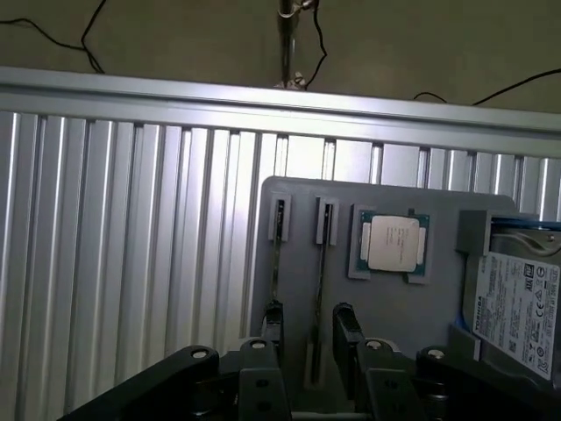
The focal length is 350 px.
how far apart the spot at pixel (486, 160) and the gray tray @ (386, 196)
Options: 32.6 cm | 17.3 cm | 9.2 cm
9.2 cm
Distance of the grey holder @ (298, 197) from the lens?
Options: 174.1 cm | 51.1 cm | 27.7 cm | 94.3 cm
27.7 cm
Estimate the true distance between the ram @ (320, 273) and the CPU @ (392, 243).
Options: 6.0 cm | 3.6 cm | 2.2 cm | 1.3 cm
6.0 cm
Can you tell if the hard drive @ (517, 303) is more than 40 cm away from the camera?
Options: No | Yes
No
